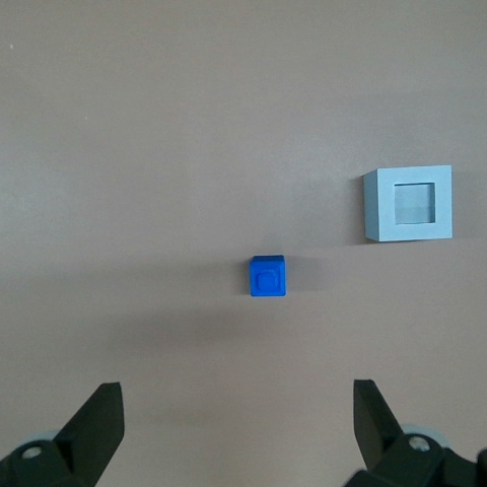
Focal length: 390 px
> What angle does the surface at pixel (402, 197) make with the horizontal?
2 deg.
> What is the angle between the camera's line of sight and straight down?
7 deg.
